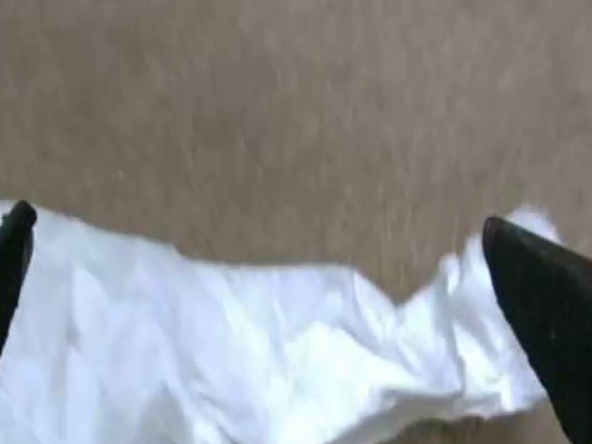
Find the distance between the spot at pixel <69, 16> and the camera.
22.7 centimetres.

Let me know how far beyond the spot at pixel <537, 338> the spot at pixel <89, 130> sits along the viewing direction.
10.4 centimetres.

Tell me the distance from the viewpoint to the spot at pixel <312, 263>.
21.4 centimetres.

